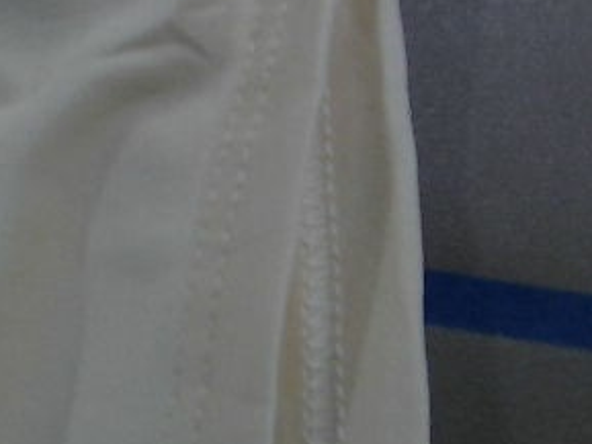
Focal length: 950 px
Q: How far is the spot at pixel (154,160) from where the picture was taken?
(1) 304mm
(2) 159mm
(3) 1114mm
(4) 582mm
A: 2
Q: The spot at pixel (509,209) is how far from the camera?
(1) 178mm
(2) 95mm
A: 1
Q: How far away from the viewer does the spot at pixel (535,371) sit?
(1) 103mm
(2) 176mm
(3) 299mm
A: 2
Q: I'm wondering how far the spot at pixel (590,307) is from the spot at pixel (535,371).
A: 15mm
Q: The spot at pixel (400,387) is how far from the camera?
(1) 363mm
(2) 157mm
(3) 239mm
(4) 103mm
A: 2
Q: Need depth of the spot at pixel (463,379) from the camera.
(1) 273mm
(2) 111mm
(3) 70mm
(4) 174mm
A: 4
Q: Distance of the spot at pixel (463,379) relative to the spot at pixel (17,365)?
(1) 47mm
(2) 78mm
A: 2
